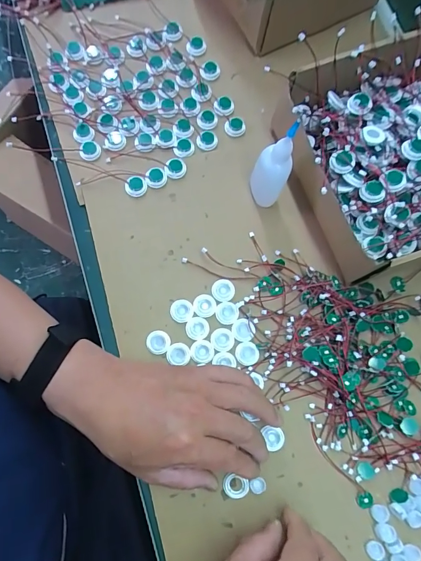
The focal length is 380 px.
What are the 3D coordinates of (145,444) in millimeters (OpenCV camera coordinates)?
(-51, 128, 280)

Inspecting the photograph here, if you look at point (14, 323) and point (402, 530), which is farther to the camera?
point (402, 530)

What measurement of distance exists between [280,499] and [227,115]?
1.319 feet

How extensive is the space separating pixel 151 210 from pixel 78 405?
212 mm

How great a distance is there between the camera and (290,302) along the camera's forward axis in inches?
15.17

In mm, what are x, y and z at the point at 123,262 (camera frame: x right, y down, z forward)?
(-91, -16, 385)

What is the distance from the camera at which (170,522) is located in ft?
1.060

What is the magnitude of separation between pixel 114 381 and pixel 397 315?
0.282 metres

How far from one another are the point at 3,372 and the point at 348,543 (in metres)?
0.335

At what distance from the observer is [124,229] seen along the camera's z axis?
392mm

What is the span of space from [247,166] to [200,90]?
0.356 feet

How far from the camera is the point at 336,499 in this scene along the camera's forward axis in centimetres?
34.3

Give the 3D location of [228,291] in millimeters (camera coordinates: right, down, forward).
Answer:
(16, 13, 386)

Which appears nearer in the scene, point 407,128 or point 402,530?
point 402,530

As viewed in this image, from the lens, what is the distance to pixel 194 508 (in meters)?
0.327

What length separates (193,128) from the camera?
43.2 cm

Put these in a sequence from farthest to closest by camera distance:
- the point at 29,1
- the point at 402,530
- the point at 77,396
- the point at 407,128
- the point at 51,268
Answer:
the point at 51,268 → the point at 29,1 → the point at 407,128 → the point at 402,530 → the point at 77,396

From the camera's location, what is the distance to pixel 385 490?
346 mm

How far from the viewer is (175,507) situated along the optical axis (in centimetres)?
32.5

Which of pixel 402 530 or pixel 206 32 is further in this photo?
pixel 206 32

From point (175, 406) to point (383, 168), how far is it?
30.3 centimetres

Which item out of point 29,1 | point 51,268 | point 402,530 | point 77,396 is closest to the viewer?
point 77,396

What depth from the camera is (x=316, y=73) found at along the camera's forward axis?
0.397 metres
